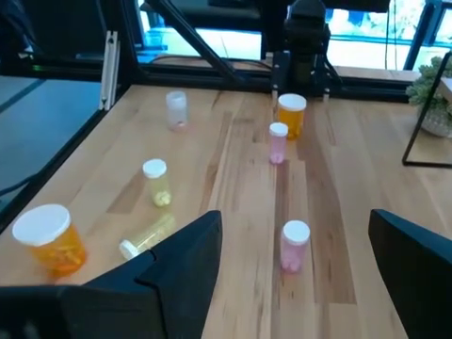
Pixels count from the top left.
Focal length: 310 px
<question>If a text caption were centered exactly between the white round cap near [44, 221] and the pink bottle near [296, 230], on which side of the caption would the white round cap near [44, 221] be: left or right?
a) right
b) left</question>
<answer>b) left</answer>
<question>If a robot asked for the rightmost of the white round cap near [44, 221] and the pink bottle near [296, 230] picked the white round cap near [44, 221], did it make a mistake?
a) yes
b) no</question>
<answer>a) yes</answer>
